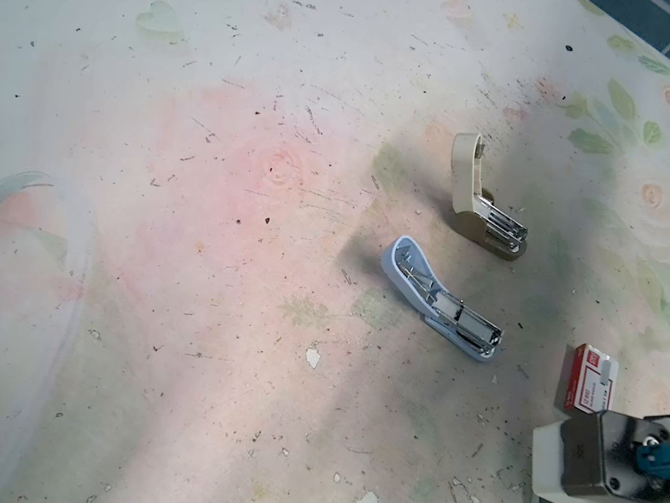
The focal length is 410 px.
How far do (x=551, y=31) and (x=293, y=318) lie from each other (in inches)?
17.02

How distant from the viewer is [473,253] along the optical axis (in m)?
0.34

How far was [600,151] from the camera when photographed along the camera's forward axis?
43.4 cm

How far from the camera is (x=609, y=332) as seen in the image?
0.34 m

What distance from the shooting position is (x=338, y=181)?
13.32 inches

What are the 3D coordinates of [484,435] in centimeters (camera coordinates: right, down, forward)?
(10.5, 12.2, 27.5)

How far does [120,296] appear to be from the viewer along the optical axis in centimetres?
25.6

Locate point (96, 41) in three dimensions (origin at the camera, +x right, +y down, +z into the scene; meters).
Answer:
(-0.185, -0.147, 0.339)

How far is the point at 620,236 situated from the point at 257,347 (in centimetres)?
34.7

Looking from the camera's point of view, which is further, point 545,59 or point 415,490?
point 545,59

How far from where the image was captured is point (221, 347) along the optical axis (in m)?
0.26

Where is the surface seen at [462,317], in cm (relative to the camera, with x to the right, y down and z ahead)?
(9.2, 4.7, 29.6)

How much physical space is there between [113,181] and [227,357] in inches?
5.58

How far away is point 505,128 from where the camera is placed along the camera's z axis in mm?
414

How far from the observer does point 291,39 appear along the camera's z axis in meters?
0.39

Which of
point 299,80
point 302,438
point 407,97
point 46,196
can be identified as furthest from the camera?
point 407,97

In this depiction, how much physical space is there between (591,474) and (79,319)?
0.910ft

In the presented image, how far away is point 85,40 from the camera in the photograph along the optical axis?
33.7cm

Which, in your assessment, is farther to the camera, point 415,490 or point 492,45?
point 492,45

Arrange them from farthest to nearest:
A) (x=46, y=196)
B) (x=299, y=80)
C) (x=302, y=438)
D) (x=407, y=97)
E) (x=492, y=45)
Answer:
(x=492, y=45)
(x=407, y=97)
(x=299, y=80)
(x=46, y=196)
(x=302, y=438)

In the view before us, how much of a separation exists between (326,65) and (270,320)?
0.23m

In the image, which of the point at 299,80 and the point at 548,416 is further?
the point at 299,80

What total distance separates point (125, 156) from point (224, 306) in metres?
0.13
